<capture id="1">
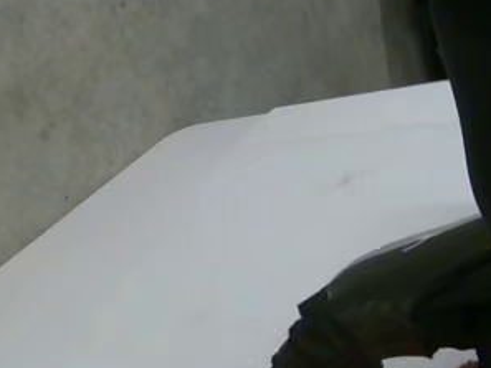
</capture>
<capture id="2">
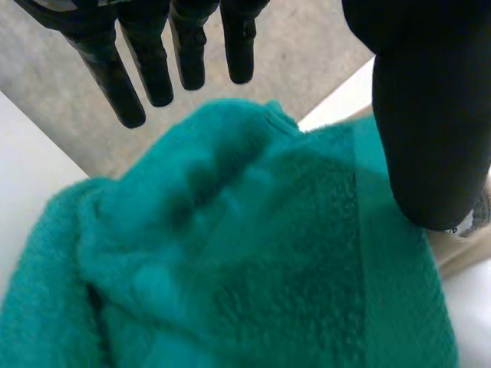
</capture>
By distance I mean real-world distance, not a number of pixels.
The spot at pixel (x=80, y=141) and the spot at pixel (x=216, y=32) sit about 26.4 centimetres from each other.
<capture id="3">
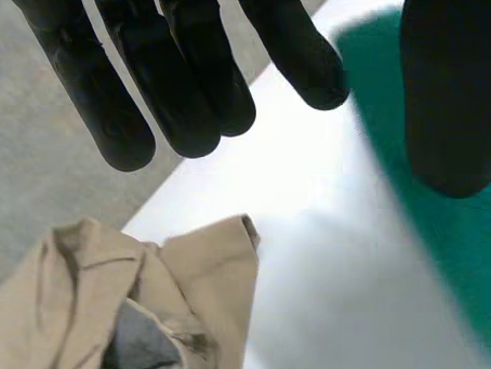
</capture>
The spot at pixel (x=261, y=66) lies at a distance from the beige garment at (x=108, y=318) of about 43.5 centimetres.
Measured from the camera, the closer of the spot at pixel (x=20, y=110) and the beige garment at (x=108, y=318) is the beige garment at (x=108, y=318).
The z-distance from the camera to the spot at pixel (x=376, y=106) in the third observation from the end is 78.3 centimetres.
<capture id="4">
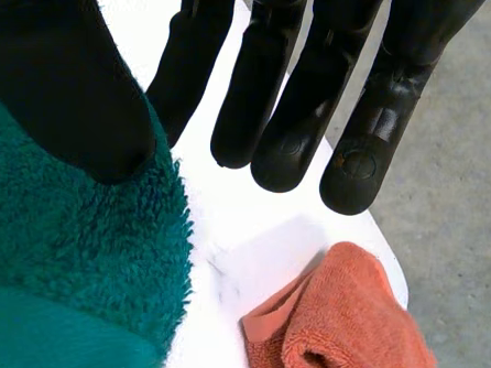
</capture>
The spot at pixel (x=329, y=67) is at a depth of 13.1 centimetres.
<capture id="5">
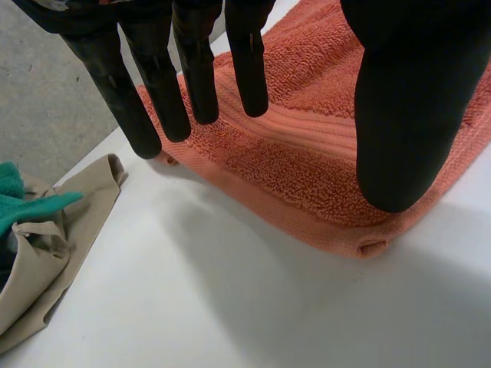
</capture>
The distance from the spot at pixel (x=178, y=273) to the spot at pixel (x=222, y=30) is 57.8 centimetres.
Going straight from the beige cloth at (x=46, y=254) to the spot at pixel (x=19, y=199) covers 10.7 centimetres.
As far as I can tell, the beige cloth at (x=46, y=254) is 21.6 centimetres from the camera.
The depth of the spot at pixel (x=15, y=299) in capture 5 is 18.4 centimetres.
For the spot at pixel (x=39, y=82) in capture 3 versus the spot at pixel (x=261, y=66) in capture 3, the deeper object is the spot at pixel (x=261, y=66) in capture 3.
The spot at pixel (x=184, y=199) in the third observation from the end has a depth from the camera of 49.7 centimetres.
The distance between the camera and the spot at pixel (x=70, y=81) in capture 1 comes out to 85.4 centimetres.
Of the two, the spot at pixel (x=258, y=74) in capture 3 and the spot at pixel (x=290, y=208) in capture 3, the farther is the spot at pixel (x=258, y=74) in capture 3.
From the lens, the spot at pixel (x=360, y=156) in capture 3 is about 31.0 centimetres away.
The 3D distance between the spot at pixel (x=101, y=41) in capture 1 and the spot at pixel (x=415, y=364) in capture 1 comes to 67.9 centimetres.
